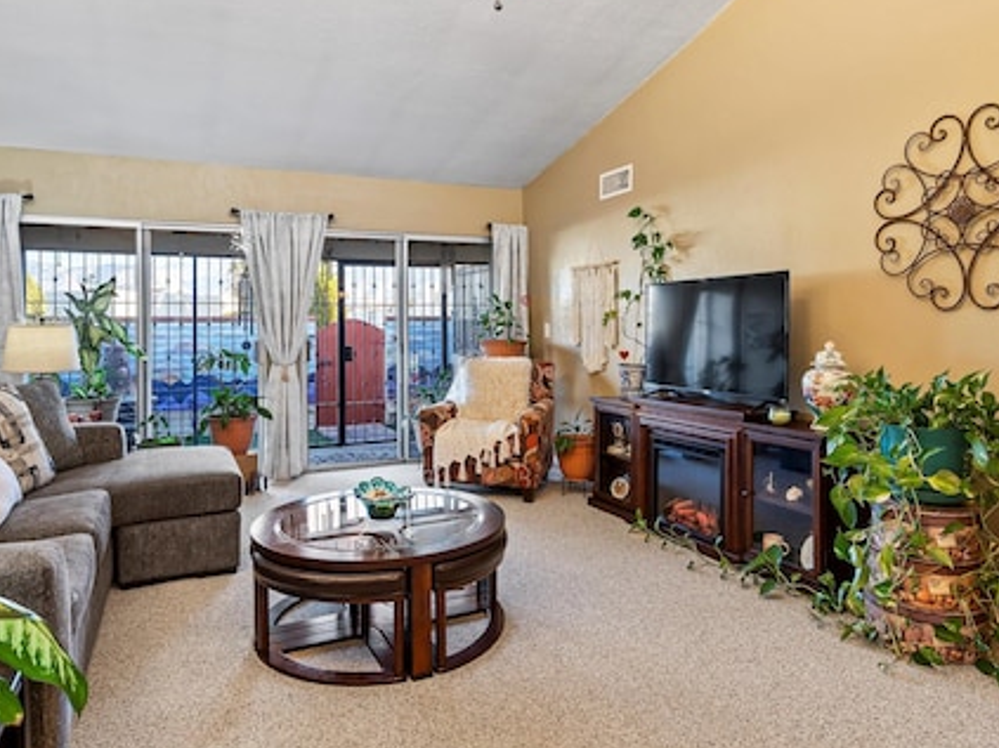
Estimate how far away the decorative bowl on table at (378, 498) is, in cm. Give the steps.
Opposite edges: (354, 494), (411, 494)
True size ≈ 23.4 cm
Apparent size = 411 - 354 = 57 px
Focal length ≈ 690 px
Distance from the camera = focal length × true size / apparent size = 690 × 23.4 / 57 = 283.3 cm
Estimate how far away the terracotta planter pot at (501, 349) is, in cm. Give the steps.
Opposite edges: (480, 348), (527, 348)
True size ≈ 38.1 cm
Apparent size = 527 - 480 = 47 px
Distance from the camera = focal length × true size / apparent size = 690 × 38.1 / 47 = 559.3 cm
